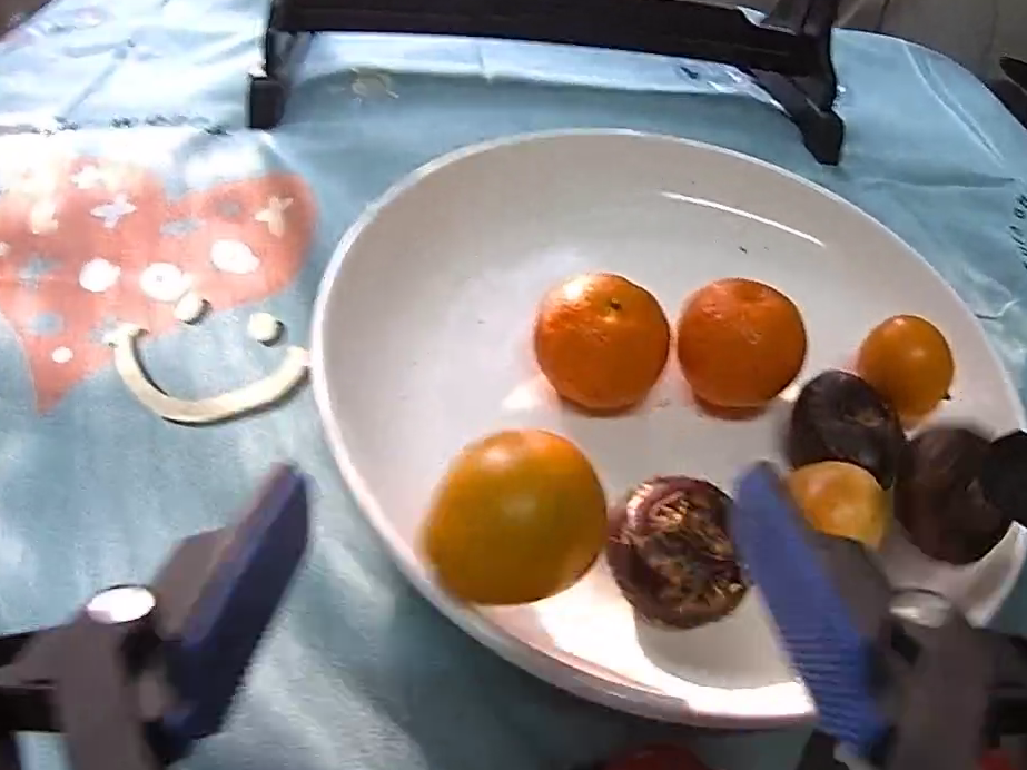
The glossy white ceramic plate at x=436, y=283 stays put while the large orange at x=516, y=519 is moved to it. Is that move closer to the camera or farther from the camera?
farther
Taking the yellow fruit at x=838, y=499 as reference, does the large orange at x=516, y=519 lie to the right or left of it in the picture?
left
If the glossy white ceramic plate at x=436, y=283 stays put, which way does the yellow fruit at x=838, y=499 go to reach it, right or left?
left
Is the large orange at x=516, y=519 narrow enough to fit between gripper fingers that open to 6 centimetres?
yes
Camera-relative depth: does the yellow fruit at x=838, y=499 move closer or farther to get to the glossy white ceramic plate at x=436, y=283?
farther
